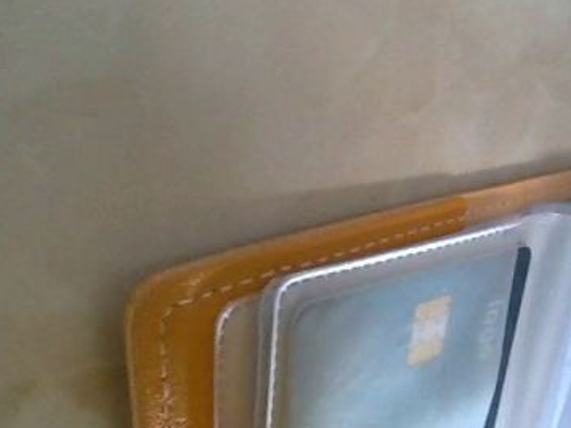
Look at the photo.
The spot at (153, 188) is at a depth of 7.3 centimetres.
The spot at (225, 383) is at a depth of 7.9 centimetres.
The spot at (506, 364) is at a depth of 11.5 centimetres.
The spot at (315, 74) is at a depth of 8.2 centimetres.
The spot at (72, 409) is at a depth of 7.4 centimetres.
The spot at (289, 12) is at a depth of 7.7 centimetres.
